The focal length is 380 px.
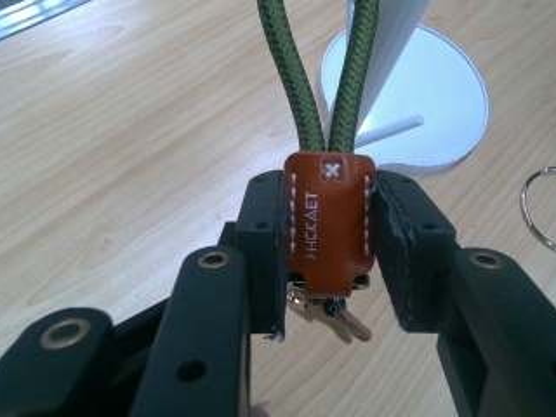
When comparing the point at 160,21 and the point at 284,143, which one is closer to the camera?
the point at 284,143

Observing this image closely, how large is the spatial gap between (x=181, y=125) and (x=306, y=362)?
21.5 cm

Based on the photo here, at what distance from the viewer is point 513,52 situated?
0.399 metres

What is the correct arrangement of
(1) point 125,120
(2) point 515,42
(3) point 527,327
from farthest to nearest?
(2) point 515,42, (1) point 125,120, (3) point 527,327

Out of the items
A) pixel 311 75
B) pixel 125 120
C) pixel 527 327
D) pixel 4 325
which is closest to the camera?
pixel 527 327

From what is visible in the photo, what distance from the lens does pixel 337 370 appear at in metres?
0.274

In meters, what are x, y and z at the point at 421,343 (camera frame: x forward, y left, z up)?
(0.285, -0.112, -0.105)

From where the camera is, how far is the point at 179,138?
322mm

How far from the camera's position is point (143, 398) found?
1.91 inches

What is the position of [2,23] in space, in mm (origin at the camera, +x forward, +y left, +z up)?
(338, 234, 158)

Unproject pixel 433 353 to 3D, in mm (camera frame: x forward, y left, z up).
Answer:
(284, -121, -113)

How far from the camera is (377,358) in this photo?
10.98 inches

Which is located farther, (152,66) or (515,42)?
(515,42)

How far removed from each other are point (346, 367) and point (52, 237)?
23.5 cm

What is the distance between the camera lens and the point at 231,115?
1.097 feet

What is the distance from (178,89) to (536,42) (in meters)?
0.399

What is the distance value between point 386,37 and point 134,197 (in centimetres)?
22.7

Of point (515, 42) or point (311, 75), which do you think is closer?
point (311, 75)

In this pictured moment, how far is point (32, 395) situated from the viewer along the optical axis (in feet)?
0.166

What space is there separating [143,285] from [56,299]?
5.7 cm

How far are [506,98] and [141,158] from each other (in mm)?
363

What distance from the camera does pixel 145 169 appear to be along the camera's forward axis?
0.309m

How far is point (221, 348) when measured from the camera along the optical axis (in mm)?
56
